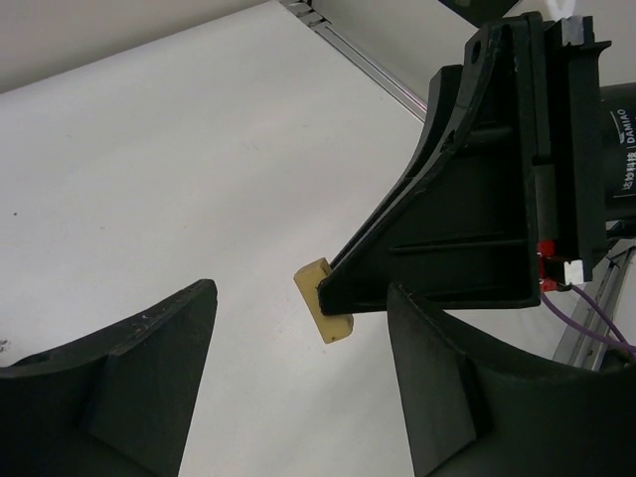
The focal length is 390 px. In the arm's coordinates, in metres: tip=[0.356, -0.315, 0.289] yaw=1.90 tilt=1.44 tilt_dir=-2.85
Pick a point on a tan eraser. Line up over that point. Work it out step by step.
Tan eraser: pixel (334, 328)
Where the gripper would land: (228, 403)
Error right in the picture: about 0.019 m
Error up in the picture: about -0.007 m (measured in the arm's xy plane; from this camera angle, the point appears above the landing spot)
Picture right, in the arm's axes = (cos(yaw), sin(yaw)) = (cos(1.90), sin(1.90)) = (-0.323, 0.946)
Picture up, in the arm's axes = (-sin(yaw), cos(yaw)) = (-0.946, -0.323)
Move = error right * picture right + error up * picture up = 0.019 * (-0.323, 0.946) + (-0.007) * (-0.946, -0.323) = (0.000, 0.020) m
New position = tip + move = (0.356, -0.315) + (0.000, 0.020) = (0.356, -0.295) m
Distance to move = sqrt(0.000^2 + 0.020^2) = 0.02000 m
Lined up before moving (within 0.02 m)? 0.02000 >= 0.02, so no
